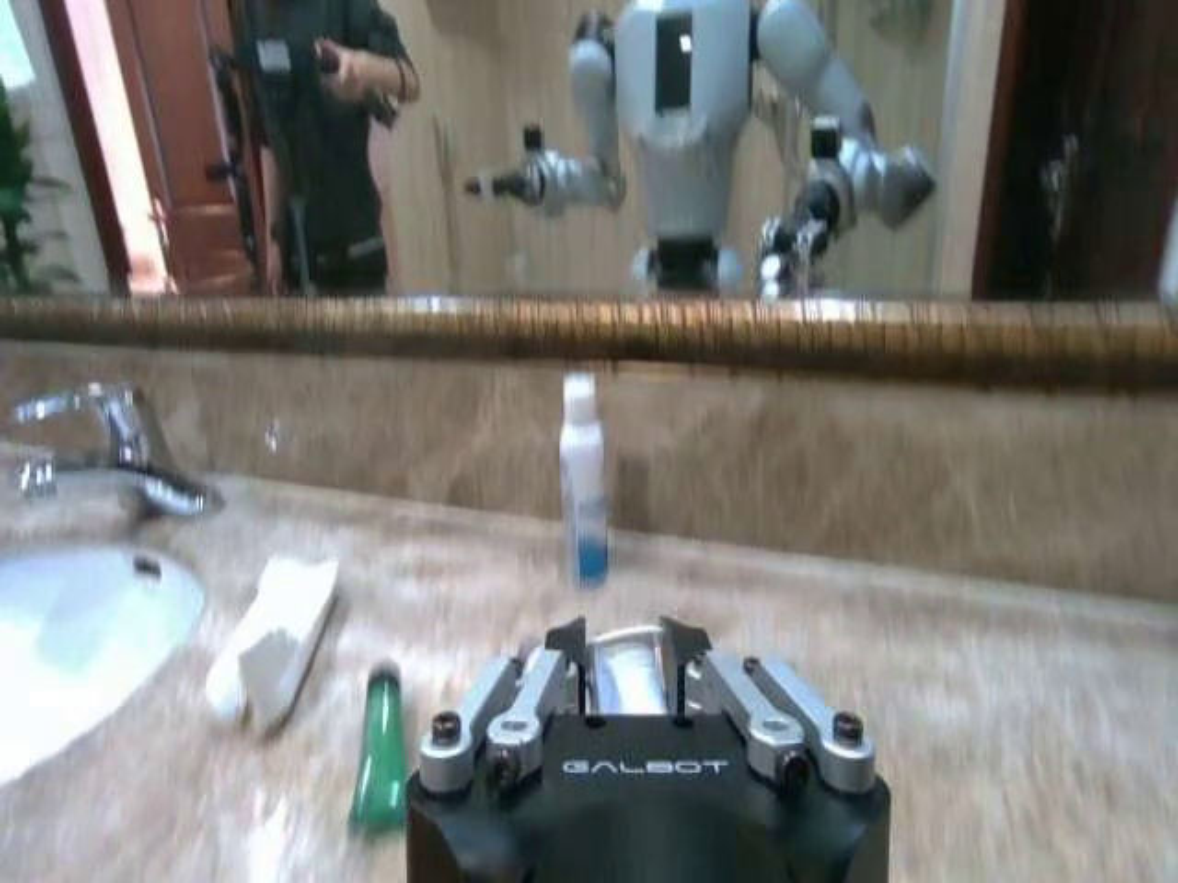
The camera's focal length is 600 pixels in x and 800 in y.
Operator: How far should the jaws open to grab the green stick at (x=380, y=745)?
Robot: 2.8 centimetres
Operator: how far away is the flat white tube at (x=277, y=635) from the camera in this shot
Robot: 42.4 centimetres
